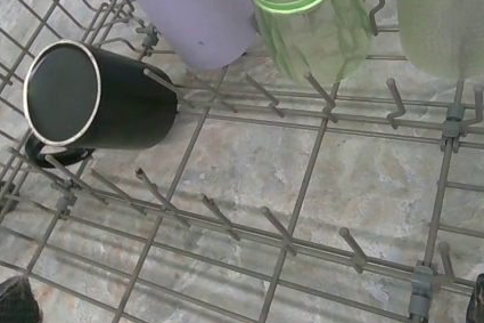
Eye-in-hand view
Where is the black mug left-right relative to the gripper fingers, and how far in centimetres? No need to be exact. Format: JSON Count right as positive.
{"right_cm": -11}
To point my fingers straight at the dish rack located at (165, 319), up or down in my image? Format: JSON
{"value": "down"}
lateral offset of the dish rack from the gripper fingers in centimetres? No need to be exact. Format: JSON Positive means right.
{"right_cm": -6}
